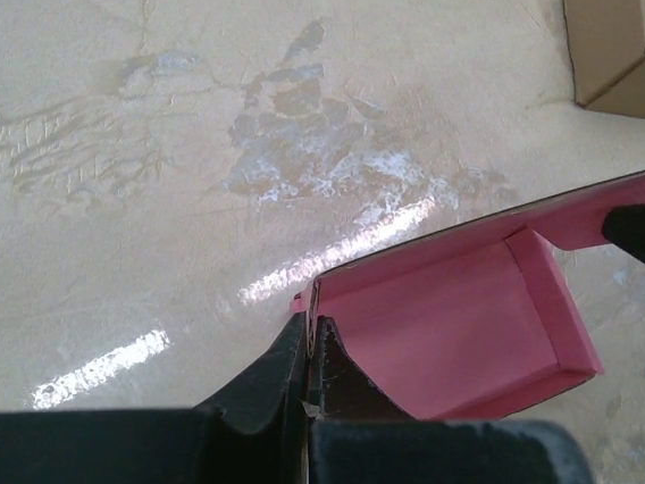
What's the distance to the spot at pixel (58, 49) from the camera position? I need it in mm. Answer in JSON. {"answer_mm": 240}
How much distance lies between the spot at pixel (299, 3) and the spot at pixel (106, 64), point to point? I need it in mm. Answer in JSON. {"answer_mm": 114}
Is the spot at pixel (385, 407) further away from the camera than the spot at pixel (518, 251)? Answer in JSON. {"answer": false}
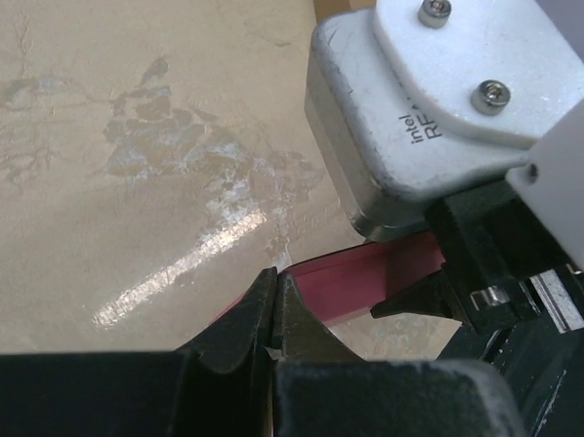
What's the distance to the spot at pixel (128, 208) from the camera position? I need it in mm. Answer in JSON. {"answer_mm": 263}
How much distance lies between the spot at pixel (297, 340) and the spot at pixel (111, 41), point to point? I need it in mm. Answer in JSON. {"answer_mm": 317}
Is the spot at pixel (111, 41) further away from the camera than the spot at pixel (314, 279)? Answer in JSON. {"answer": true}
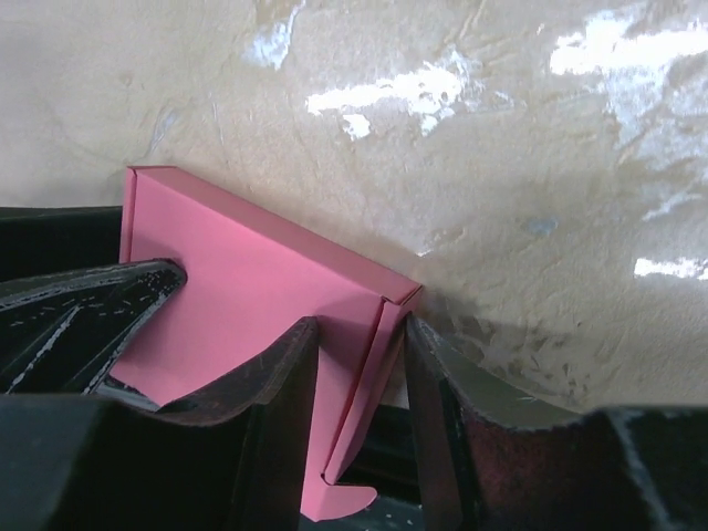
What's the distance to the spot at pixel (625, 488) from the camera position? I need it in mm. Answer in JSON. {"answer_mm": 31}
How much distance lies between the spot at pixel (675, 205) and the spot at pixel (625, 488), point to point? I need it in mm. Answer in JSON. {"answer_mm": 111}
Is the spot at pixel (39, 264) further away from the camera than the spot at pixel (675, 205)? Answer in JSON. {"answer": true}
